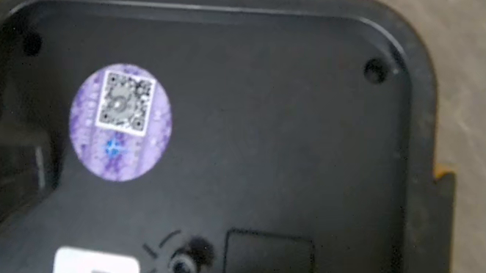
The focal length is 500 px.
Q: How wide should I open the fingers to get around the round purple sticker (cm)?
A: approximately 2.3 cm
